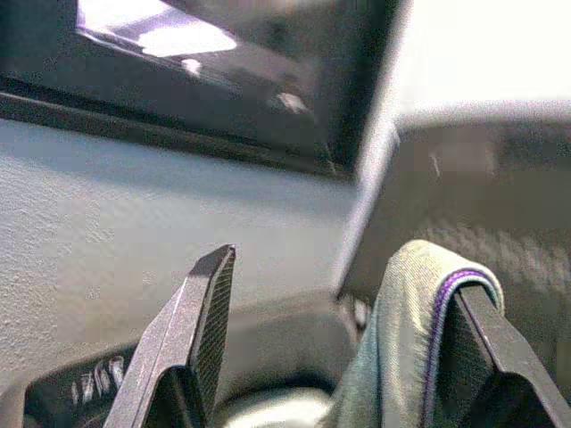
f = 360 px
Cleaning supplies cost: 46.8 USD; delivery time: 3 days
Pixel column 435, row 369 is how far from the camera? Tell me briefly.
8.2 centimeters from the camera.
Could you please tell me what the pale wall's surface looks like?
Rough and lightly textured
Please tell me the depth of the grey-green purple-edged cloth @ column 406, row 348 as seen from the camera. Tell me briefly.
8.7 centimeters, roughly.
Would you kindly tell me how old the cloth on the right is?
I'm afraid the photo can't show how old the cloth is.
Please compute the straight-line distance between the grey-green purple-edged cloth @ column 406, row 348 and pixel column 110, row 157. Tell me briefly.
About 41.6 centimeters.
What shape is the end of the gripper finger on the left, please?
Tapered to a narrow tip
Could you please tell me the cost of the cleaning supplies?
46.8 USD
